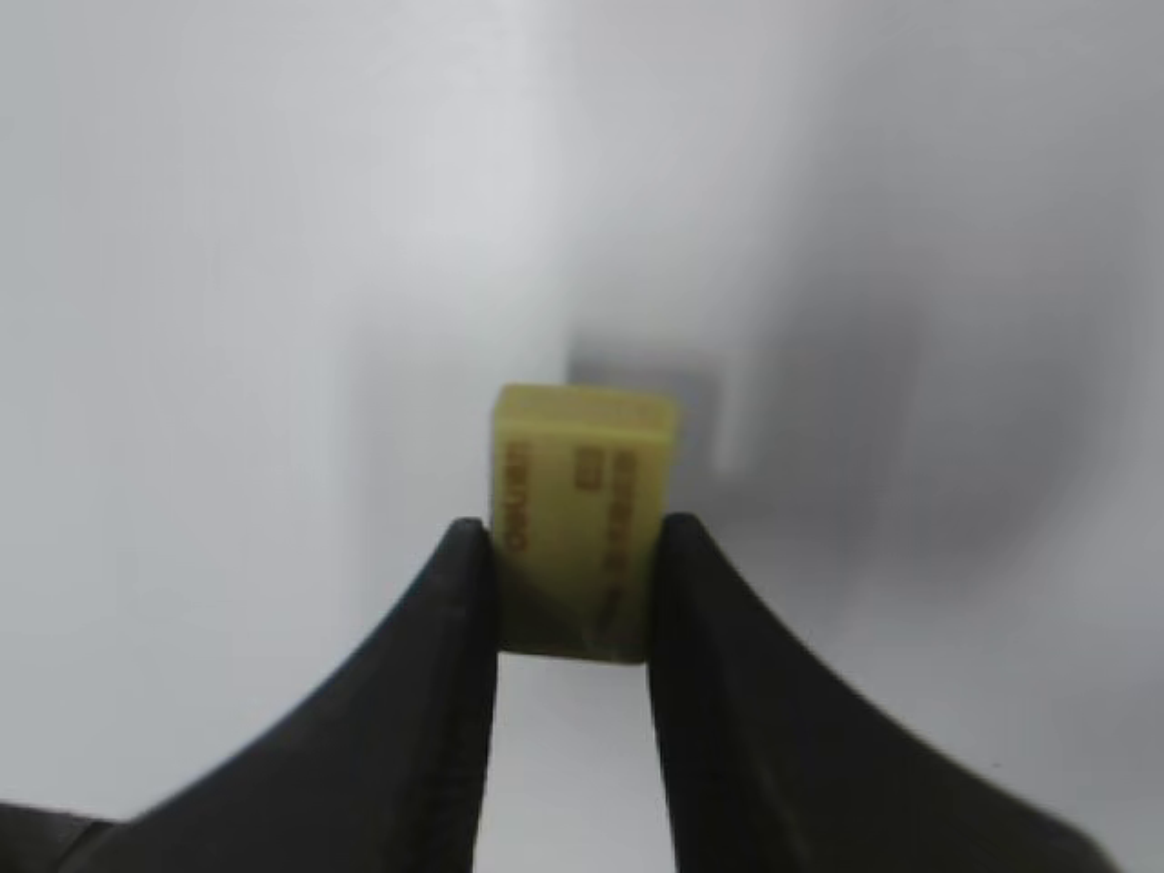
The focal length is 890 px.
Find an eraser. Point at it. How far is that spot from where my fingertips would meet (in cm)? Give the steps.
Where the fingertips would meet: at (577, 590), depth ≈ 12.1 cm
Eraser: at (579, 515), depth ≈ 10.1 cm
Forward = object depth - fingertip depth = 10.1 - 12.1 = -2.0 cm
Right of the fingertips ≈ 0.0 cm
Down from the fingertips ≈ -1.3 cm
Straight-line distance = sqrt(forward^2 + right^2 + down^2) = sqrt((-2.0)^2 + 0.0^2 + (-1.3)^2) = 2.4 cm
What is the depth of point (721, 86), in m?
0.109
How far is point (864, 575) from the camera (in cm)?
13.6
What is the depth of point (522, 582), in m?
0.106
